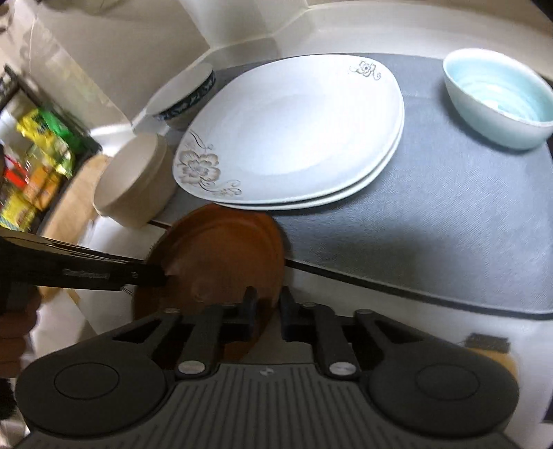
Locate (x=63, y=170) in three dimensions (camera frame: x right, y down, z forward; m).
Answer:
(-0.524, -0.158, 0.494)

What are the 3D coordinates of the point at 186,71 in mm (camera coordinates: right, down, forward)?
(-132, -260, 346)

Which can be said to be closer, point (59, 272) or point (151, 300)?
point (59, 272)

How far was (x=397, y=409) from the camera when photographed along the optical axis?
3.9cm

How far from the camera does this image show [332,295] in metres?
0.16

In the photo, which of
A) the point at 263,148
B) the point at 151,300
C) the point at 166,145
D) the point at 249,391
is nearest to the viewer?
the point at 249,391

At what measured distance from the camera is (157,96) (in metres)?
0.35

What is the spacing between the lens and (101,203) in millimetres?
254

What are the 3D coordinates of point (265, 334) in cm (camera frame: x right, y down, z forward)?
(-0.2, 6.4, 15.3)

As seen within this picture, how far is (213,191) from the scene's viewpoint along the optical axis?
20.7cm

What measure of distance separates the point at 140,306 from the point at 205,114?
21.4 cm

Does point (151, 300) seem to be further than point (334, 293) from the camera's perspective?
Yes

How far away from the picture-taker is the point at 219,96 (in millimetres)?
278

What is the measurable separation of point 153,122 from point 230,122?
0.18m

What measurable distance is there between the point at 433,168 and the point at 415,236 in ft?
0.20

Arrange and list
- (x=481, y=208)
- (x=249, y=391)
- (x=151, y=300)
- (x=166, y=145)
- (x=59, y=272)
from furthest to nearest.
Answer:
(x=166, y=145), (x=151, y=300), (x=481, y=208), (x=59, y=272), (x=249, y=391)

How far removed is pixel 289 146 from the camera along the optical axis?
23.2 centimetres

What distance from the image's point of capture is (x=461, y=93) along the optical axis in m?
0.14

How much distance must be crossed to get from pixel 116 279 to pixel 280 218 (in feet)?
0.43

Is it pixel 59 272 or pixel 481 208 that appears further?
pixel 481 208

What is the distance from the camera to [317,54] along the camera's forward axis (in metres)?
0.33

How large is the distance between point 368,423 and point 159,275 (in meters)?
0.19
